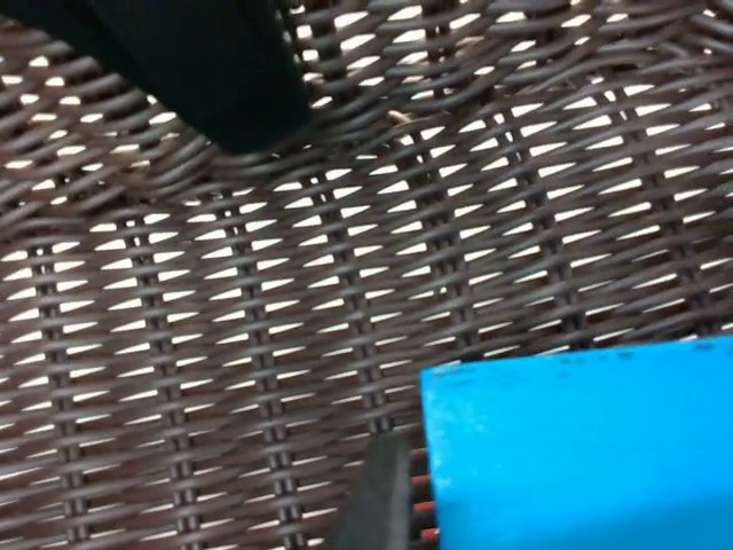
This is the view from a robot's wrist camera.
**What distance separates the surface at <379, 471> from the camera? A rough figure will do. Reply in plain English.**
The distance from the camera to the surface at <379, 471> is 100 millimeters.

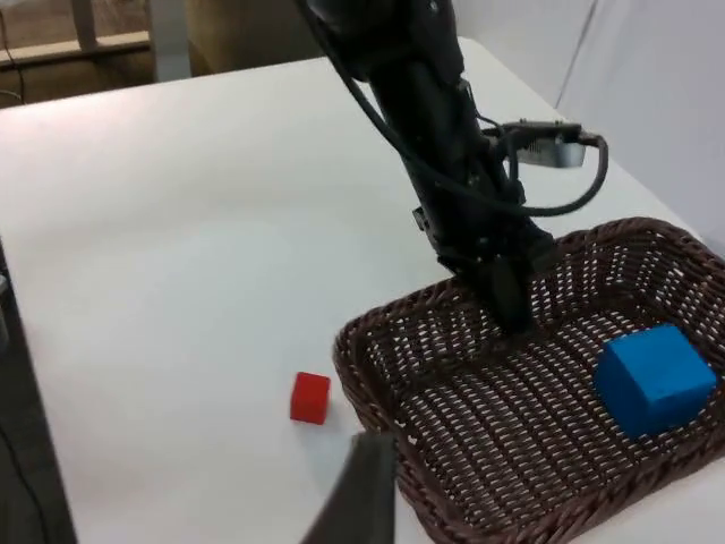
**What distance separates the surface at <713, 447> from the camera? A rough figure will do. Reply in plain English.**
The distance from the camera to the surface at <713, 447> is 498 millimeters.

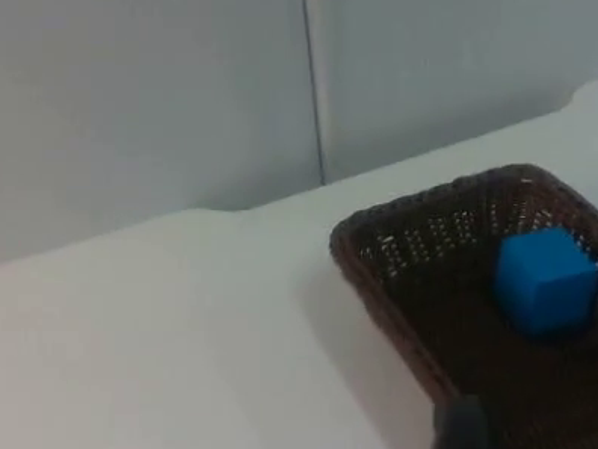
**What distance separates the surface at <476, 106> from the camera? A rough figure will do. Reply in plain English.**
The distance from the camera to the surface at <476, 106> is 911 millimeters.

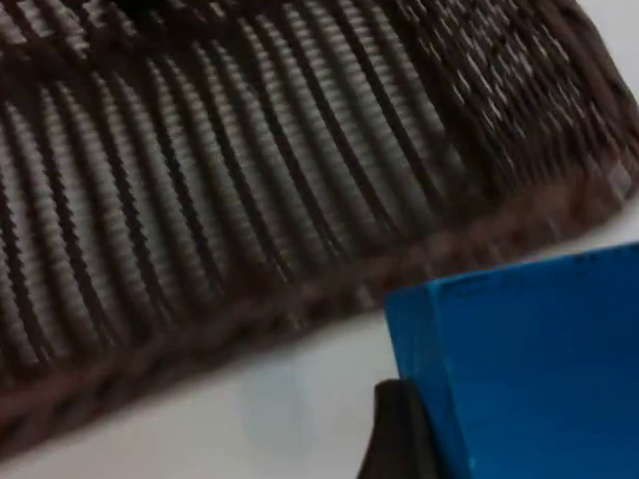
**What distance separates the surface at <250, 370> from the camera? A rough figure will do. Reply in plain English.**
The distance from the camera to the surface at <250, 370> is 383 millimeters.

